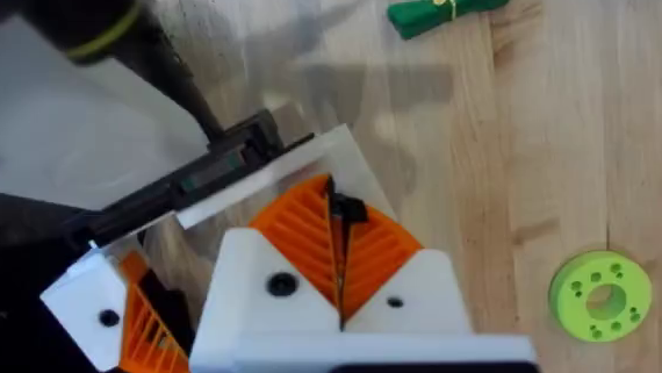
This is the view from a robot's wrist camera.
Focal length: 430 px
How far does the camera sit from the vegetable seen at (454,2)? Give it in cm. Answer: 32.7 centimeters
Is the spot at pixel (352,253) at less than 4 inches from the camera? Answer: Nope
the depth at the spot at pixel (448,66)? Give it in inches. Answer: 14.2 inches
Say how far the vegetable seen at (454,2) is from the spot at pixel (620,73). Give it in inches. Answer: 6.5 inches
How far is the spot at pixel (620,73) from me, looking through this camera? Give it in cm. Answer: 36.4 centimeters
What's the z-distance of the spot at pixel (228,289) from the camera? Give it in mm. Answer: 137 millimeters
